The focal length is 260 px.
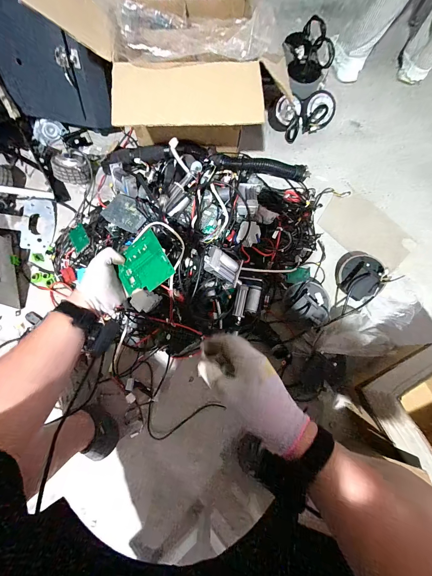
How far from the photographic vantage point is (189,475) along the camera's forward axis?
78.4 cm

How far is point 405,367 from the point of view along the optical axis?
0.649 metres

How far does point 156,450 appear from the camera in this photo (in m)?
0.788

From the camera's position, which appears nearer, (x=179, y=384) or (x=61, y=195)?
(x=179, y=384)

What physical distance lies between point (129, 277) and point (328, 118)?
102.0 cm

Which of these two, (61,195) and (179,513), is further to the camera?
(61,195)

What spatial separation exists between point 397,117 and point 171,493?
1597mm

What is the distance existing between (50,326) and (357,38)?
1.423 m

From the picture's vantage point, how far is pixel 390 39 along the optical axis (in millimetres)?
1205

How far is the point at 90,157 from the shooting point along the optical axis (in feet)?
3.330

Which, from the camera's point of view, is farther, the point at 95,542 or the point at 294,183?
the point at 294,183

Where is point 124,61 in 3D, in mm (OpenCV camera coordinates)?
(-226, -560, 654)

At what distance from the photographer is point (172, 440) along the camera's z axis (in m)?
0.803

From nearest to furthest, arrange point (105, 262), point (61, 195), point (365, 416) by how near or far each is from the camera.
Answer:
1. point (105, 262)
2. point (365, 416)
3. point (61, 195)

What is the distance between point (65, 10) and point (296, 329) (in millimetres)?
1020

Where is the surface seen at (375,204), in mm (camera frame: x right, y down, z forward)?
(585, -305, 970)

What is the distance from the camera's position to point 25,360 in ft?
1.168

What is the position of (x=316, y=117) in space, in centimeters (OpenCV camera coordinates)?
(37.2, -63.2, 98.0)

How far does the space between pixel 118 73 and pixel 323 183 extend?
0.751m

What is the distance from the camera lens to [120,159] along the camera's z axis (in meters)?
0.912

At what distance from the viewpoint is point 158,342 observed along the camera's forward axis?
0.805 meters

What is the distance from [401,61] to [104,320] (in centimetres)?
150.2

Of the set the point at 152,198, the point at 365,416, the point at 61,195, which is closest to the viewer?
the point at 365,416
